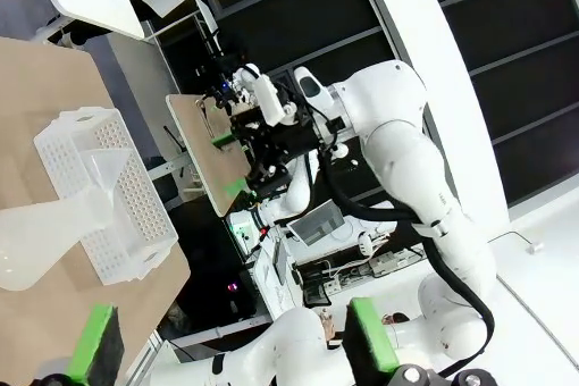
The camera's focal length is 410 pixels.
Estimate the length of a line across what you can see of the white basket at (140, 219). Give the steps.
True size ≈ 29.1 cm
Edges: (68, 111), (146, 275)
Size in pixels = sqrt((146 - 68)^2 + (275 - 111)^2) = 182 px
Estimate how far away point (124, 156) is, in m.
0.78
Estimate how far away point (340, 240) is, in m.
3.17
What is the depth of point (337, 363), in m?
0.70
